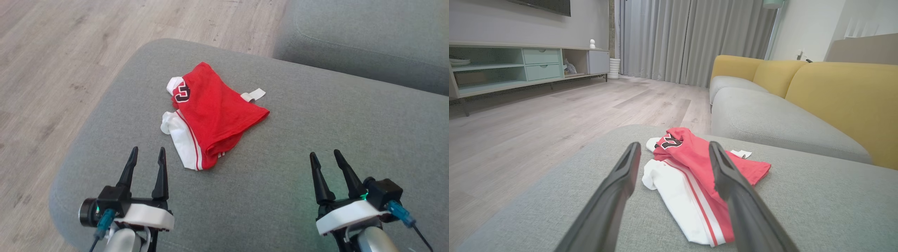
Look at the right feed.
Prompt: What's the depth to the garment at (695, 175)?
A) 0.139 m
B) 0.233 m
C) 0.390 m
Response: B

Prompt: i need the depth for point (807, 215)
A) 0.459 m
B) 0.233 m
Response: B

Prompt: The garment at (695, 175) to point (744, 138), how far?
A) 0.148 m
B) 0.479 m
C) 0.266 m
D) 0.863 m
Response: B

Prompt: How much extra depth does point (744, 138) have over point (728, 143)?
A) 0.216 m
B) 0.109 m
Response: A

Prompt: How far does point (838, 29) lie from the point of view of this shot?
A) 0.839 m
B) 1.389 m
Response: B

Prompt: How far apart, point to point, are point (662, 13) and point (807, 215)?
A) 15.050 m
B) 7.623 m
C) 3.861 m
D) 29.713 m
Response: C

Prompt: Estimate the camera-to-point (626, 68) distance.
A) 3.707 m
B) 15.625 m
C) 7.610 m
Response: A

